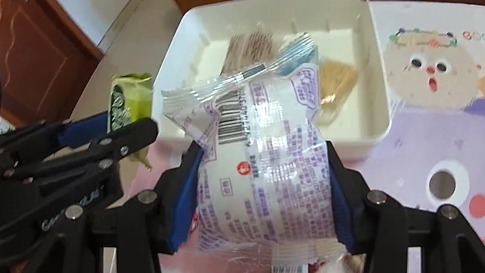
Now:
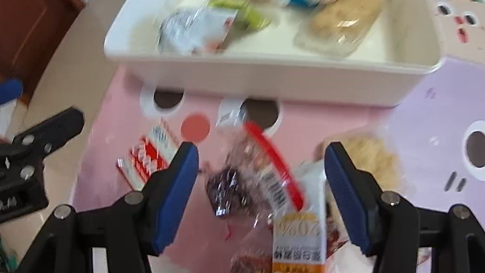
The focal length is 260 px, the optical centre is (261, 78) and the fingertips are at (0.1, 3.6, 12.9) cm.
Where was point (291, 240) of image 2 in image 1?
[283, 261]
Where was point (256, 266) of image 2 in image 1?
out of view
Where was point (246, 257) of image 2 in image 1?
out of view
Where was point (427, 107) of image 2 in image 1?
[395, 155]
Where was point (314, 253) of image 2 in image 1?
[298, 268]
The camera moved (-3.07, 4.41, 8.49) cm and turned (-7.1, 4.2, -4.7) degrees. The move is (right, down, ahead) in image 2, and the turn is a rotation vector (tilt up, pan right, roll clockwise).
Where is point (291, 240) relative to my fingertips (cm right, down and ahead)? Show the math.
Same point in image 1: (283, 261)
Lens distortion: noticeable, but triangulation still works here
With the camera's turn undone = (283, 261) rotated by (7.1, -4.2, 4.7) degrees = (250, 217)
Shift in x = 250 − 291 = -41 px
Pixels from centre = 250 − 261 = -11 px
Depth = (focal length × move right − pixels from centre × move ahead) / shift = (260 × (-3.07) − (-11) × 8.49) / (-41) = (-798.2 − (-93.39)) / (-41) = -704.81 / (-41) = 17.2 cm
Right of the camera ≈ 2.3 cm
Down from the camera ≈ 12.5 cm
Offset = (right, down, depth) − fingertips = (2.3, 12.5, 17.2) − (0.1, 3.6, 12.9) = (2.2, 8.9, 4.3) cm
Between the fingers? no
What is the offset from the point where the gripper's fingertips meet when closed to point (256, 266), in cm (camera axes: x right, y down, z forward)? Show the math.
Same point in image 1: out of view, so can't triangulate
Depth ≈ 16.4 cm
Right of the camera ≈ -0.3 cm
Down from the camera ≈ 14.7 cm
Offset = (right, down, depth) − fingertips = (-0.3, 14.7, 16.4) − (0.1, 3.6, 12.9) = (-0.4, 11.1, 3.5) cm
Between the fingers? no
